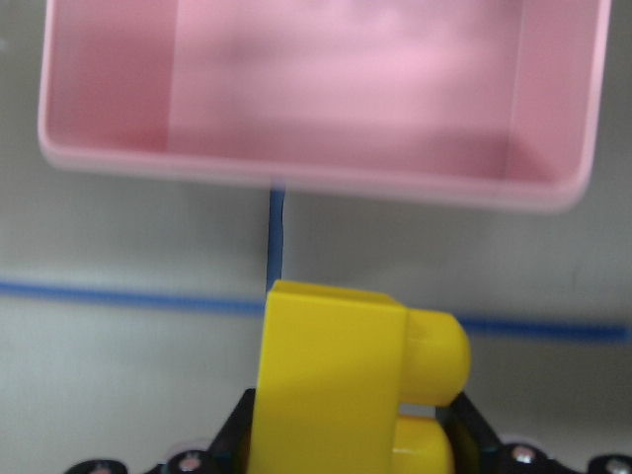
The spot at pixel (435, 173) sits 0.291 metres from the camera.
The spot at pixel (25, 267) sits 0.344 metres from the camera.
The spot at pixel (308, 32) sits 0.304 metres from the camera.
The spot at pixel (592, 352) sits 0.277 metres from the camera.
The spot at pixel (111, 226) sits 0.331 metres from the camera.
